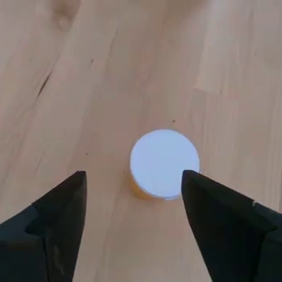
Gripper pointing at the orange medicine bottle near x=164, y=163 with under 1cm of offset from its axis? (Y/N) N
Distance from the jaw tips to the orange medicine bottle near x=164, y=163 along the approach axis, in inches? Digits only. 2.0
